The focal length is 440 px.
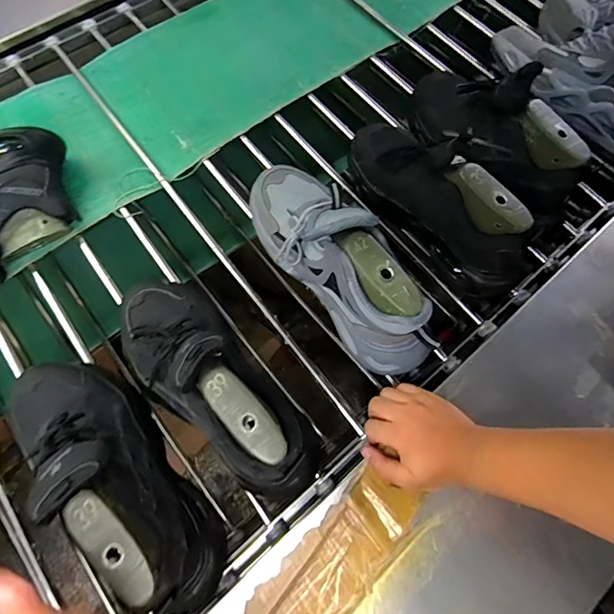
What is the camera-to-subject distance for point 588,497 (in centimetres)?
35.3

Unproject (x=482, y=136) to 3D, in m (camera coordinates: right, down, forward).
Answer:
(0.237, -0.234, 0.582)

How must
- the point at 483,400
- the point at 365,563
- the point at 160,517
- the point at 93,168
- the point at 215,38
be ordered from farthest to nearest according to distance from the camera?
the point at 215,38 → the point at 93,168 → the point at 483,400 → the point at 365,563 → the point at 160,517

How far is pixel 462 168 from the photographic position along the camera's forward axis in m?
0.509

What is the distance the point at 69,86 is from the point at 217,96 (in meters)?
0.241

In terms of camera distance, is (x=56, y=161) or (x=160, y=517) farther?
(x=56, y=161)

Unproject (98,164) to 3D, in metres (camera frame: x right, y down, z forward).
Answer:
(-0.313, -0.216, 0.635)

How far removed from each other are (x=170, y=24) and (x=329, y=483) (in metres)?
0.770

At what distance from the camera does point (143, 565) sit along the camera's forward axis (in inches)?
14.84

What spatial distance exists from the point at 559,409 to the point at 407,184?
0.318 meters

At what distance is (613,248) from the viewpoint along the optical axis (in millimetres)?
618

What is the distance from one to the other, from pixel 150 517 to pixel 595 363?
512 millimetres

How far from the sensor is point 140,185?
62.9 cm

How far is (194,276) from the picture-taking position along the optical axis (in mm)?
920

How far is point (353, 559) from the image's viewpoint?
475 mm

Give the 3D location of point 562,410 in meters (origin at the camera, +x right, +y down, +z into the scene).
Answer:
(0.290, 0.113, 0.529)

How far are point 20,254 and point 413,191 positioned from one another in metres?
0.530

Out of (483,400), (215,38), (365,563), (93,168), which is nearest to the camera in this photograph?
(365,563)

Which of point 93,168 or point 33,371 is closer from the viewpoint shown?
point 33,371

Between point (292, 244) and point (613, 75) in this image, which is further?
point (613, 75)

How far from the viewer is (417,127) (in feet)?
2.136

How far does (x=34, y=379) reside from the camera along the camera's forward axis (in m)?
0.471

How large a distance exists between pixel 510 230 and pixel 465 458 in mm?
248
